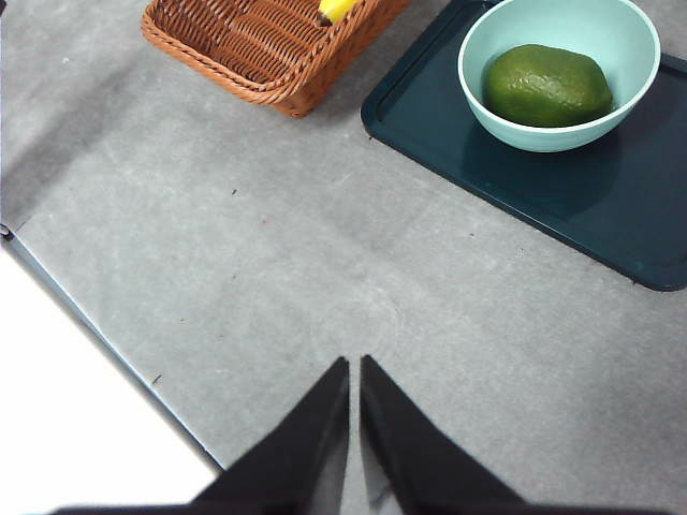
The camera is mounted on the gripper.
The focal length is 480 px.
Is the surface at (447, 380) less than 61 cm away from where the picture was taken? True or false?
True.

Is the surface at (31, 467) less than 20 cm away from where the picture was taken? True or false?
False.

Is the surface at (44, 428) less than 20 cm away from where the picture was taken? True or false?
False.

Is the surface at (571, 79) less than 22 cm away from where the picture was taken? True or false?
False.

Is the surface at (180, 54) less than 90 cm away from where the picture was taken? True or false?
True.

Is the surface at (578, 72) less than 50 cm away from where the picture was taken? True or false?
True.

